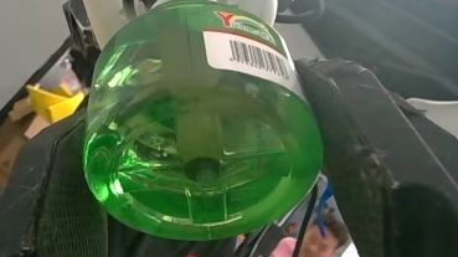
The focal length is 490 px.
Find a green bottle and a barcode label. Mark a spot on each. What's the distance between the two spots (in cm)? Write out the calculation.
Green bottle: pixel (204, 139), depth ≈ 8.9 cm
Barcode label: pixel (229, 52), depth ≈ 8.8 cm
Gap across the image ≈ 1.6 cm
Depth gap = 8.9 - 8.8 = 0.1 cm
Straight-line distance = sqrt(gap across the image^2 + depth gap^2) = sqrt(1.6^2 + 0.1^2) = 1.6 cm
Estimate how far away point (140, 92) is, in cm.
8.4
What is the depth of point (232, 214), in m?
0.10
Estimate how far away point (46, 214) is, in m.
0.07
